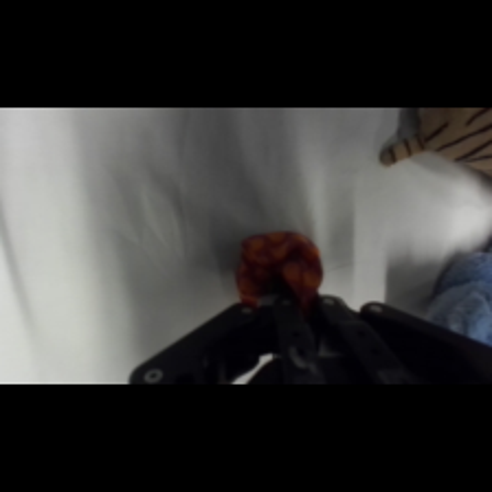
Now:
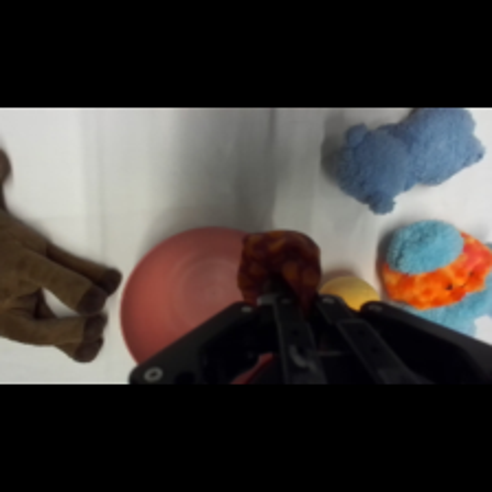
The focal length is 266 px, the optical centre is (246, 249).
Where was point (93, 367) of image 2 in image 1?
out of view
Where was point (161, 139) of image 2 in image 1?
[137, 339]
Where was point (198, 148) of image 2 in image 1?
hidden
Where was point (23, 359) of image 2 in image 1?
out of view
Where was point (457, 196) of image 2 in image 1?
out of view
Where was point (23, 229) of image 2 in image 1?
out of view
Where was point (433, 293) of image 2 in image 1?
out of view
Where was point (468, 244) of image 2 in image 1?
out of view
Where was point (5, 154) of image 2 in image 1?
out of view
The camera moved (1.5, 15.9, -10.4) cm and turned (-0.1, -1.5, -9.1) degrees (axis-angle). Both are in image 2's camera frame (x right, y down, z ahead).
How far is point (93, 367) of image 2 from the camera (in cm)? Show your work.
Match in image 1: out of view, so can't triangulate
Estimated depth ≈ 31.7 cm
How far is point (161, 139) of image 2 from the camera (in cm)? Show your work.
Match in image 1: (137, 339)
Lens distortion: small
With the camera's turn undone = (137, 339) rotated by (0.1, 1.5, 9.1) degrees = (132, 320)
Parallax in y = 320 - 139 = 181 px
Pixels from centre = 320 - 249 = 71 px
Depth = (focal length · move down - pixels from centre · move ahead) / parallax = (266 · 15.9 - 71 · (-10.4)) / 181 = (4229.4 - (-738.4)) / 181 = 4967.8 / 181 = 27.4 cm
